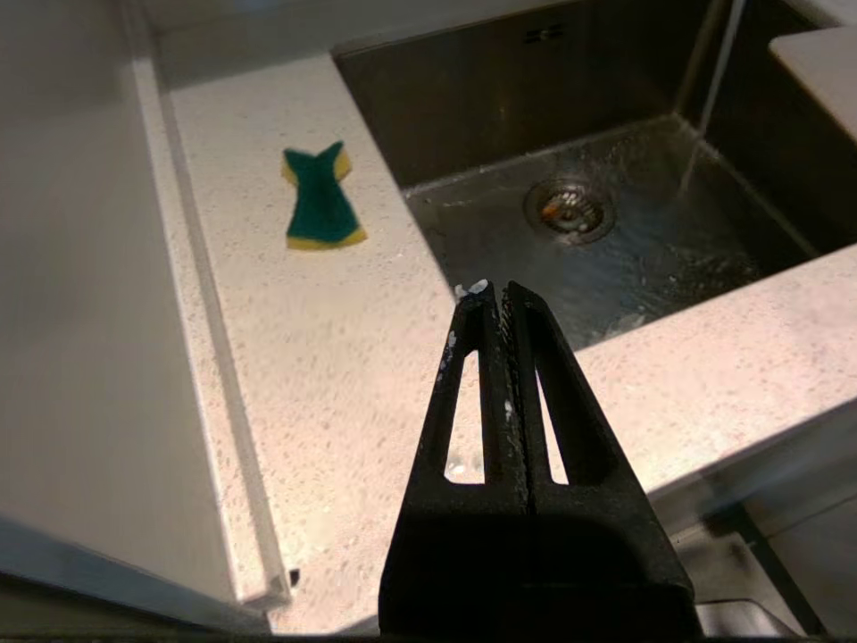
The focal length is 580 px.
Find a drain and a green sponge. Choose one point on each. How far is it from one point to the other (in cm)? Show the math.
Drain: pixel (569, 212), depth ~ 75.3 cm
Green sponge: pixel (324, 229), depth ~ 43.8 cm
Gap in the image plane ~ 26.1 cm
Depth gap = 75.3 - 43.8 = 31.5 cm
Total distance = sqrt(gap in the image plane**2 + depth gap**2) = sqrt(26.1**2 + 31.5**2) = 40.9 cm
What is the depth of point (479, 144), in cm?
74.5
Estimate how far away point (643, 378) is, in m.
0.38
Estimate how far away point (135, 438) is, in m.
0.23
